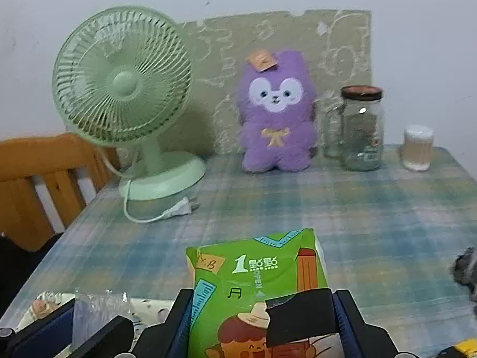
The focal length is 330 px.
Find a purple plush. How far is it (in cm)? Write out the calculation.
Location: (277, 97)
Endpoints: (240, 111), (312, 109)
Size in the image = √((312 - 240)² + (111 - 109)²) = 72 px
Physical size ≈ 12.5 cm
Distance from the camera = focal length × physical size / size in the image = 330 × 12.5 / 72 = 57.3 cm
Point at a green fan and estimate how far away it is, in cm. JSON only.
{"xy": [120, 83], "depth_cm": 39.2}
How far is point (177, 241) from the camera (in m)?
0.436
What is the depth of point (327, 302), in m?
0.104
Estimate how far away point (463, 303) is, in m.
0.289
